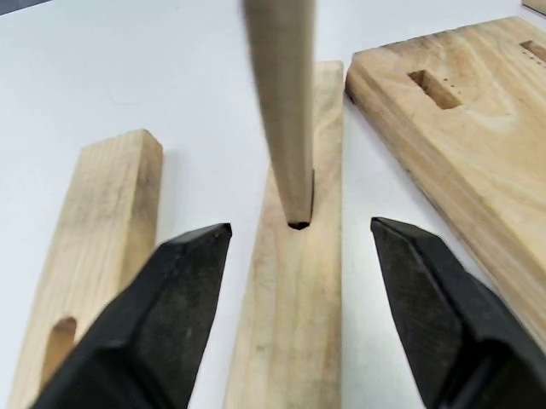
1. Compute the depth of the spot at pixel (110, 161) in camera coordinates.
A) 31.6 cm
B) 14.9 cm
B
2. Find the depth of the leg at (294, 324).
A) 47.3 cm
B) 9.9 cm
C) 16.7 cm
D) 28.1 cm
B
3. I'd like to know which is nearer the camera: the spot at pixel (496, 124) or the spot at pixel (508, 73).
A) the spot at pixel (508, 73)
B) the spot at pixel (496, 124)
B
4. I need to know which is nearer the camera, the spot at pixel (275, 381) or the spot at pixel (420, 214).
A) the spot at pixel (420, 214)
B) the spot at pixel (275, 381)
B
